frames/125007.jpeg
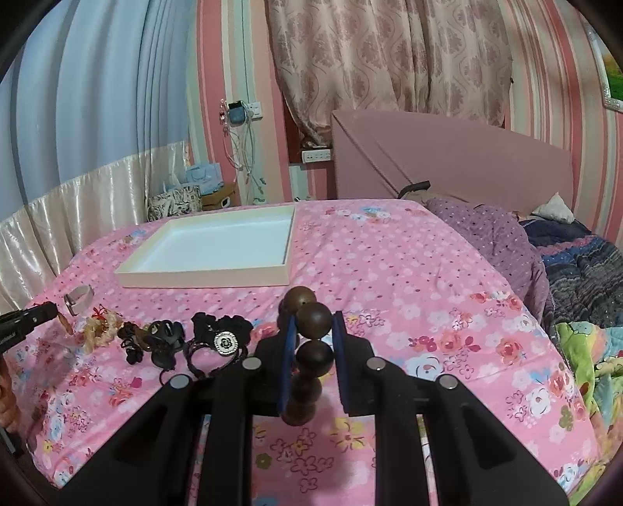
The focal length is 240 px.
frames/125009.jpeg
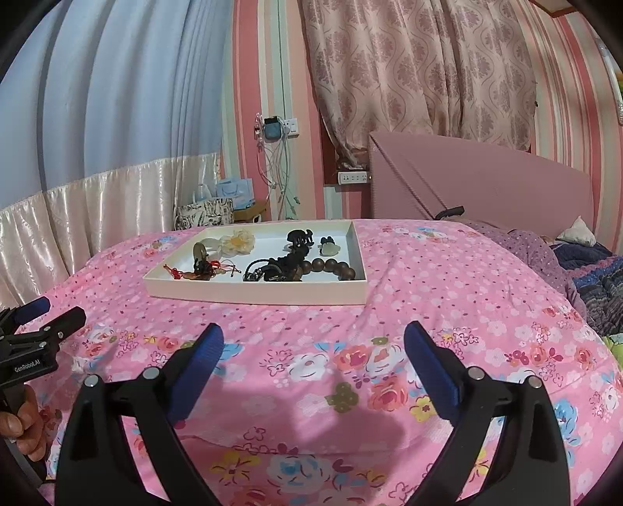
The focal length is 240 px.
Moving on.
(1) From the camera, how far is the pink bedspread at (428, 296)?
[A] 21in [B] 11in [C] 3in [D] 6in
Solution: B
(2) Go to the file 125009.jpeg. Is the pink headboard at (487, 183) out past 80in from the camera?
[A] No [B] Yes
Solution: A
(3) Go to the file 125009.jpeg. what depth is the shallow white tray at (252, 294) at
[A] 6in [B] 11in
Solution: B
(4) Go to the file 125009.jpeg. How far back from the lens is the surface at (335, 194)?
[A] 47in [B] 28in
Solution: A
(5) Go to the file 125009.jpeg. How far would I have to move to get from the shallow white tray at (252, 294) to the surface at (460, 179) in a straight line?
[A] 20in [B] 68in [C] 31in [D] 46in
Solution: D
